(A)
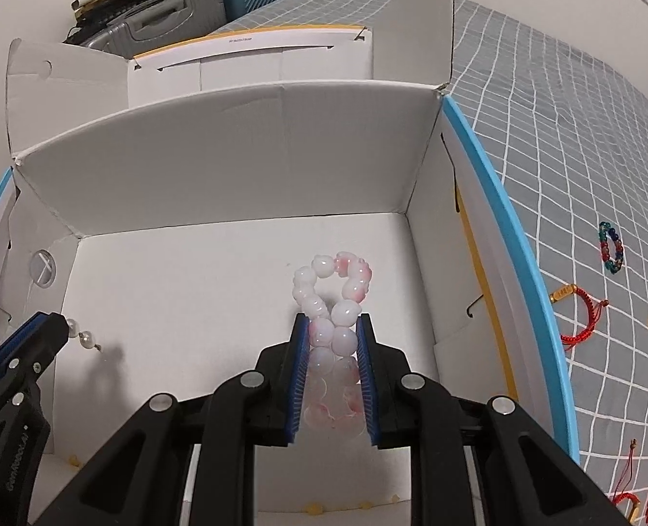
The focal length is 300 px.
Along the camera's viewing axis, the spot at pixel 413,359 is 19 centimetres out.
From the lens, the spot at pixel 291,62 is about 32 centimetres away.
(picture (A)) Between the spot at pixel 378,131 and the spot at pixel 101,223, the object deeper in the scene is the spot at pixel 101,223.
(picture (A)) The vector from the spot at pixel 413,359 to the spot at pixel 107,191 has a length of 26 centimetres.
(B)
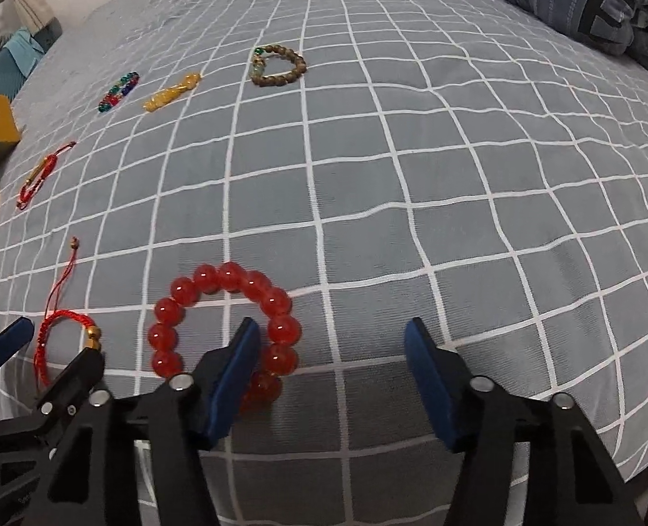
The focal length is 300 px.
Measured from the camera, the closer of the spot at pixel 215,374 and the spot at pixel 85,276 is the spot at pixel 215,374.
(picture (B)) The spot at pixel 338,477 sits 10 centimetres from the camera.
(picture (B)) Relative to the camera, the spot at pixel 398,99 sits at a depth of 18 centimetres.
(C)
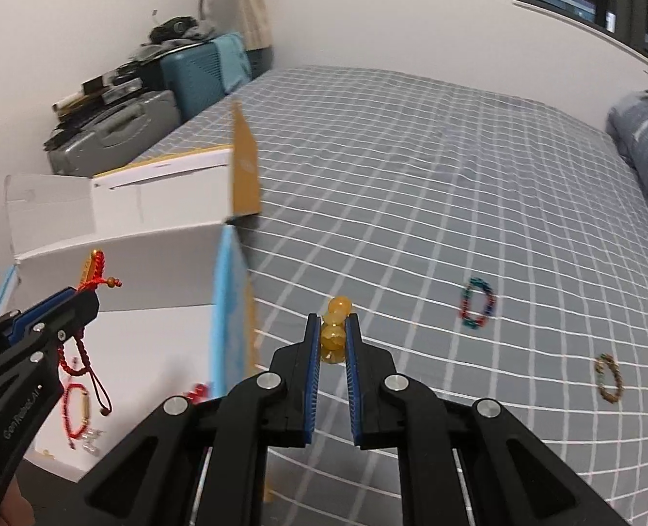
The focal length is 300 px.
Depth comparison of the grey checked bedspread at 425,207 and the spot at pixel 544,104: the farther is the spot at pixel 544,104.
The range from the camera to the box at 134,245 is 26 centimetres.
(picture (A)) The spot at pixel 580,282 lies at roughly 21 centimetres from the camera.
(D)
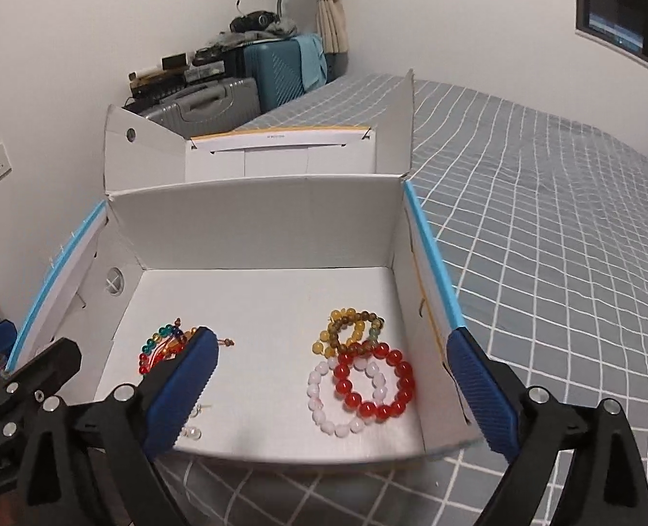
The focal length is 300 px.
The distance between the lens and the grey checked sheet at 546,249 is 37 centimetres.
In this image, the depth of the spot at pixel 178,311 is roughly 31 centimetres.
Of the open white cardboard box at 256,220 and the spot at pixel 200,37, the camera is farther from the spot at pixel 200,37.
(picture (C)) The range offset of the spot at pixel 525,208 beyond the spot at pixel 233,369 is 27 centimetres.
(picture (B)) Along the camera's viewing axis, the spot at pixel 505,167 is 15 centimetres out.
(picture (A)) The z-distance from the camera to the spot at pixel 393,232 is 24 centimetres.
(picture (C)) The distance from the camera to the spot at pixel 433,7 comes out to 70 centimetres.
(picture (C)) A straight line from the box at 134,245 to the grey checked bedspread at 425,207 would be 43 centimetres long.
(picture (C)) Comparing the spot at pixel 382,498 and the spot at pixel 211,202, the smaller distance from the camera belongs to the spot at pixel 382,498.
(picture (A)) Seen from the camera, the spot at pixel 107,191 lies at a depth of 19 centimetres.
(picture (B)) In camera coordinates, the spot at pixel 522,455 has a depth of 9 centimetres.
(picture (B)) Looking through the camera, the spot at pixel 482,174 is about 15 centimetres away.
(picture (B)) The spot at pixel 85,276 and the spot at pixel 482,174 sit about 26 centimetres from each other.
